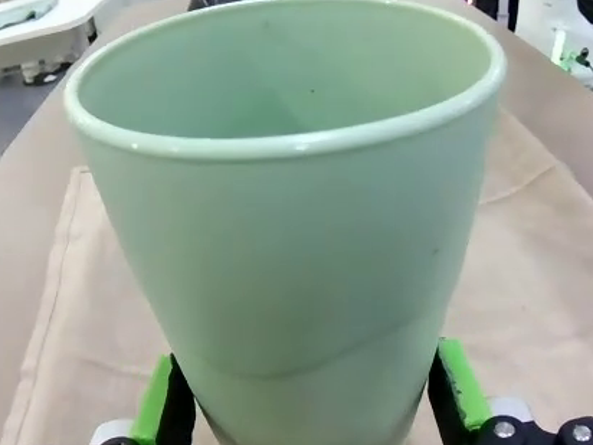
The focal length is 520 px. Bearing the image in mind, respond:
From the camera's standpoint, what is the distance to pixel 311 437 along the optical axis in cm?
10.9

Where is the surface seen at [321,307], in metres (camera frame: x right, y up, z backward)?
(0.004, -0.013, -0.080)

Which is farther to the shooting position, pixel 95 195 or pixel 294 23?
pixel 95 195

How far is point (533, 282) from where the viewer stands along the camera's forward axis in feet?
0.84

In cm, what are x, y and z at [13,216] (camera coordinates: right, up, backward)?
(-21.3, 0.2, -35.5)

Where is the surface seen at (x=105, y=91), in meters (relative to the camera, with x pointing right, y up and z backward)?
(-0.037, 0.025, -0.095)

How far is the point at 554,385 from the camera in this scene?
20.7 centimetres

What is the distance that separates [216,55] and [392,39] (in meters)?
0.04

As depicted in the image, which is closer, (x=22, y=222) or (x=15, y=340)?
(x=15, y=340)

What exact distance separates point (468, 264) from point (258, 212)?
0.767 ft

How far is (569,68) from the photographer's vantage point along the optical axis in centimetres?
83.3

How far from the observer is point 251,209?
0.07 metres

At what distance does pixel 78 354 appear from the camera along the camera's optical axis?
9.19 inches

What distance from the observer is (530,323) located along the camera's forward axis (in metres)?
0.24

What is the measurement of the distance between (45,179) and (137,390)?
9.76 inches

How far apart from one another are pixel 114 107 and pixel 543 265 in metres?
0.24

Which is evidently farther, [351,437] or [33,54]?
[33,54]

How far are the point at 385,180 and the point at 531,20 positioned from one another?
0.94 meters

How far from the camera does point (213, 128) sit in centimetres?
12.4

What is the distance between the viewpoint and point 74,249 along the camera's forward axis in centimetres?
31.7

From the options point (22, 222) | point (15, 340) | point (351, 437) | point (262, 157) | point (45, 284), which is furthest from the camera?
point (22, 222)

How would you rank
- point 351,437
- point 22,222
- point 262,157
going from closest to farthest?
1. point 262,157
2. point 351,437
3. point 22,222
